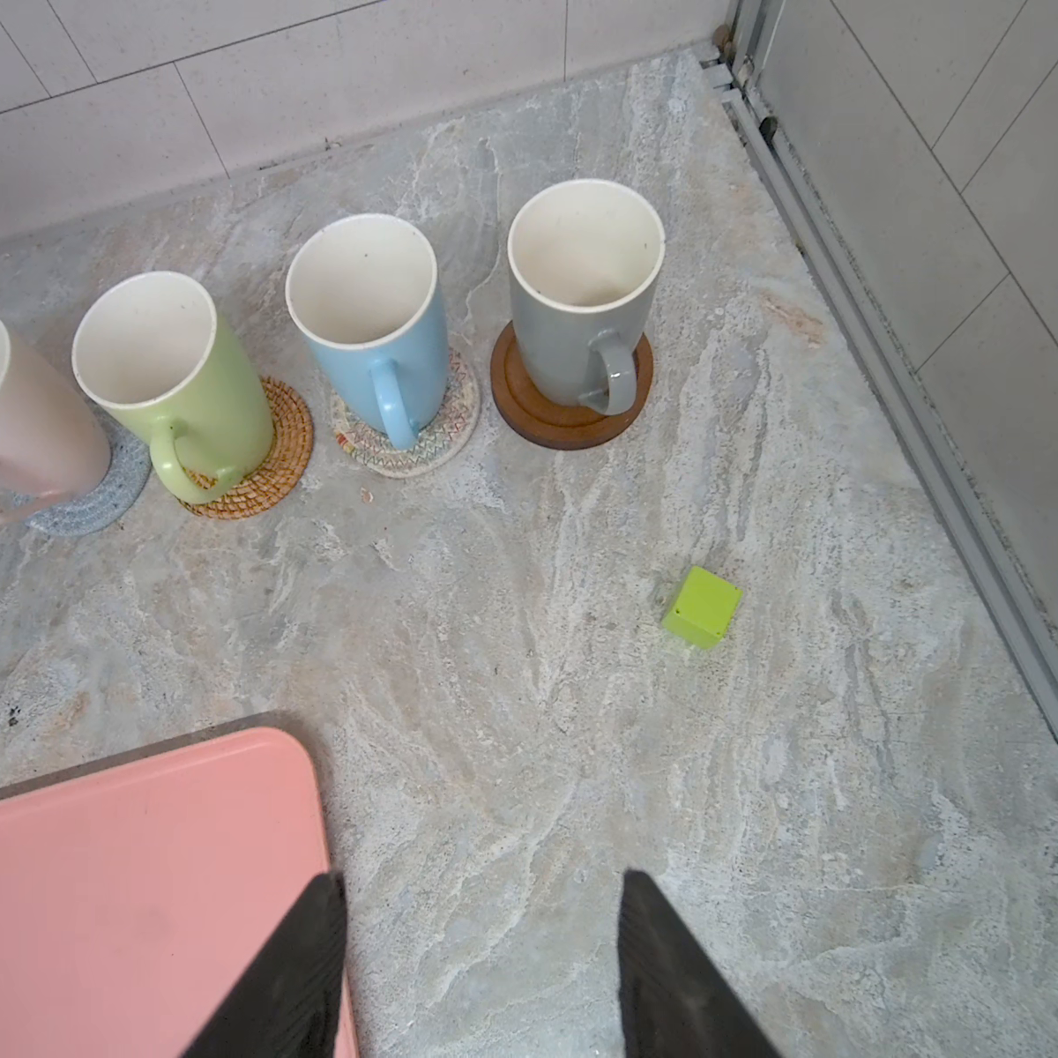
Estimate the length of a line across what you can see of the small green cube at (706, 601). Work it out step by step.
True size ≈ 3.8 cm
Edges: (686, 641), (720, 577)
Size in pixels = √((720 − 686)² + (641 − 577)²) = 72 px
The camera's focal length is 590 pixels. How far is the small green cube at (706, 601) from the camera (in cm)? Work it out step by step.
Depth = focal length × true size / size in pixels = 590 × 3.8 / 72 = 31.1 cm
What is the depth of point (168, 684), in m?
0.378
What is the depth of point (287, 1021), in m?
0.067
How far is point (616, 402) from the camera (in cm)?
31.3
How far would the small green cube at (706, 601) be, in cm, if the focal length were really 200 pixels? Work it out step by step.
Depth = focal length × true size / size in pixels = 200 × 3.8 / 72 = 10.6 cm
